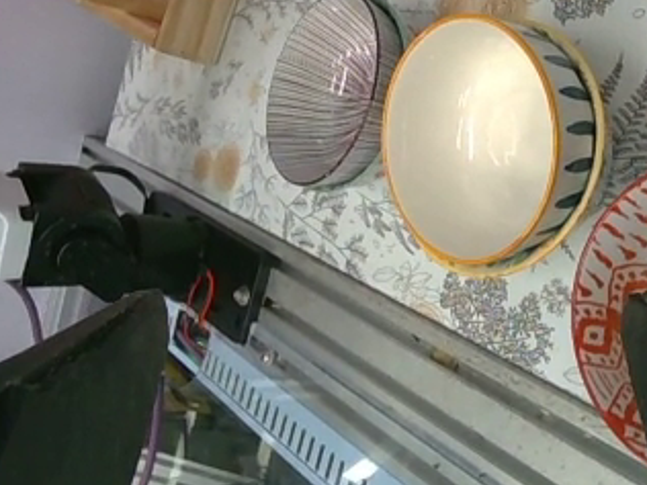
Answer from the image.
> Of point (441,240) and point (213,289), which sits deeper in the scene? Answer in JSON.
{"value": "point (441,240)"}
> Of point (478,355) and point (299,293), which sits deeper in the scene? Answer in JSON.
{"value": "point (299,293)"}
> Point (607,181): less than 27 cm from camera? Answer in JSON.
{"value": false}
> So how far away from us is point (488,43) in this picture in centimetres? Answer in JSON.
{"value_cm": 34.6}
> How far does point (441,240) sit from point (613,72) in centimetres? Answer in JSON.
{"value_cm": 11.9}
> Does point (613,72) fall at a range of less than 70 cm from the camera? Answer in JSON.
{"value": true}
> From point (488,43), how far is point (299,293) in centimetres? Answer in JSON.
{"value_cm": 26.6}
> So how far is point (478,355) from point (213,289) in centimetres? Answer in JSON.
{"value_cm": 31.6}
